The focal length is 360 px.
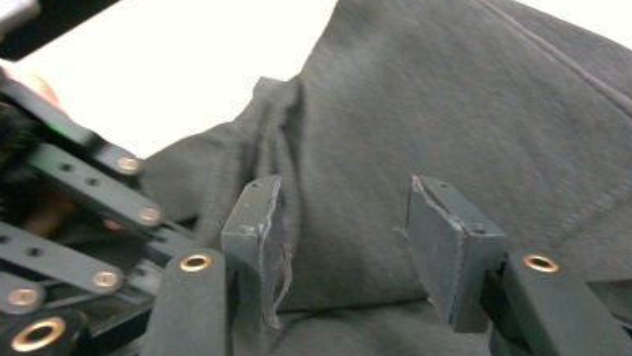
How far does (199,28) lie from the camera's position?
0.312m

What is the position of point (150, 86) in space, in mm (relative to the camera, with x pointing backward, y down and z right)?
(-281, -73, -132)

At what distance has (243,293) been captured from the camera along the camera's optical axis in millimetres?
76

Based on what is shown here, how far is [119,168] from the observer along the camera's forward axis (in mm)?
150

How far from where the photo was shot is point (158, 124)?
10.07 inches

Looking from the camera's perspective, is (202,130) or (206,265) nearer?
(206,265)

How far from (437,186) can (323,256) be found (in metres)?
0.099

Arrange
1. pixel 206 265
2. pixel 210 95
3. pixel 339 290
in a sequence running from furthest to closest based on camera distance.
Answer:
pixel 210 95 > pixel 339 290 > pixel 206 265

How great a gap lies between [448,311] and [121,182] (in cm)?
14.0

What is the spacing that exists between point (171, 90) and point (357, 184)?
0.173 metres

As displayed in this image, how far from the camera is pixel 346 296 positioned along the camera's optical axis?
177 mm

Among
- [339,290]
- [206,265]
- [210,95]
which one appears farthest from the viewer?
[210,95]

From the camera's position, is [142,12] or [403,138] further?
[142,12]

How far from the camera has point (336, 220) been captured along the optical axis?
0.610 ft

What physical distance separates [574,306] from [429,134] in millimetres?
151

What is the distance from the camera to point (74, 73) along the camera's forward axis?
0.310 m

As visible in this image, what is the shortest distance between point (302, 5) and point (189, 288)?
0.294m

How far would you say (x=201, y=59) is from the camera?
28.8 cm

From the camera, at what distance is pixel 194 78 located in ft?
0.906

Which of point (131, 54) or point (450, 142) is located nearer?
point (450, 142)

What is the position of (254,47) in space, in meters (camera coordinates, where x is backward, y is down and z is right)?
(-0.283, -0.104, -0.049)

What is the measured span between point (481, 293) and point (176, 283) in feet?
0.195

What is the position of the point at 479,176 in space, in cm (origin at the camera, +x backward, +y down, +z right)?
(-18.4, -0.1, 8.5)
